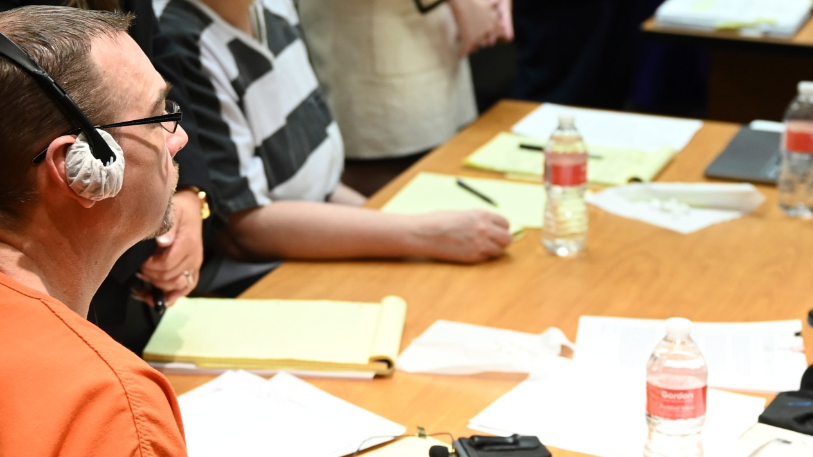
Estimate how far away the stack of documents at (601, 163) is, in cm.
240.2
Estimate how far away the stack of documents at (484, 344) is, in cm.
172.7
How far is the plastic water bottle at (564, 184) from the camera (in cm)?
207.8
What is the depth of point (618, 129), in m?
2.590
